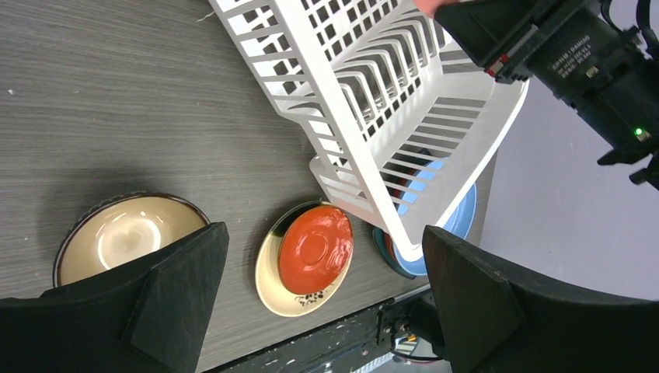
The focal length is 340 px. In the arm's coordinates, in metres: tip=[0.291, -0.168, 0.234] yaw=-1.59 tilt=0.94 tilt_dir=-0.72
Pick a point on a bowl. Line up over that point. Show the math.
Bowl: pixel (141, 221)
Going straight down, the gripper lands at: (169, 170)
Error right in the image ~ -0.030 m
Error up in the image ~ -0.040 m
Image right, in the arm's axes = (cos(yaw), sin(yaw)) = (cos(-1.59), sin(-1.59)) = (-0.019, -1.000)
Image up, in the arm's axes = (-sin(yaw), cos(yaw)) = (1.000, -0.019)
Move = error right * image right + error up * image up = -0.030 * (-0.019, -1.000) + (-0.040) * (1.000, -0.019) = (-0.039, 0.031) m
Target = tip + move = (0.291, -0.168) + (-0.039, 0.031) = (0.252, -0.137) m
Length of the move = sqrt((-0.039)**2 + 0.031**2) = 0.050 m
Lined up before the move (within 0.02 m)? 0.050 >= 0.02, so no
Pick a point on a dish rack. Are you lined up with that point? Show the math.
Dish rack: pixel (319, 47)
Going straight down, the gripper lands at: (169, 170)
Error right in the image ~ 0.055 m
Error up in the image ~ 0.094 m
Image right, in the arm's axes = (cos(yaw), sin(yaw)) = (cos(-1.59), sin(-1.59)) = (-0.019, -1.000)
Image up, in the arm's axes = (-sin(yaw), cos(yaw)) = (1.000, -0.019)
Move = error right * image right + error up * image up = 0.055 * (-0.019, -1.000) + 0.094 * (1.000, -0.019) = (0.093, -0.057) m
Target = tip + move = (0.291, -0.168) + (0.093, -0.057) = (0.384, -0.225) m
Length of the move = sqrt(0.093**2 + (-0.057)**2) = 0.109 m
Lined up (within 0.02 m)? 0.109 >= 0.02, so no
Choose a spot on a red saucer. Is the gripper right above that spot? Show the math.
Red saucer: pixel (316, 244)
Going straight down, the gripper lands at: (169, 170)
Error right in the image ~ 0.162 m
Error up in the image ~ -0.109 m
Image right, in the arm's axes = (cos(yaw), sin(yaw)) = (cos(-1.59), sin(-1.59)) = (-0.019, -1.000)
Image up, in the arm's axes = (-sin(yaw), cos(yaw)) = (1.000, -0.019)
Move = error right * image right + error up * image up = 0.162 * (-0.019, -1.000) + (-0.109) * (1.000, -0.019) = (-0.112, -0.160) m
Target = tip + move = (0.291, -0.168) + (-0.112, -0.160) = (0.179, -0.328) m
Length of the move = sqrt((-0.112)**2 + (-0.160)**2) = 0.195 m
Lined up (within 0.02 m)? 0.195 >= 0.02, so no
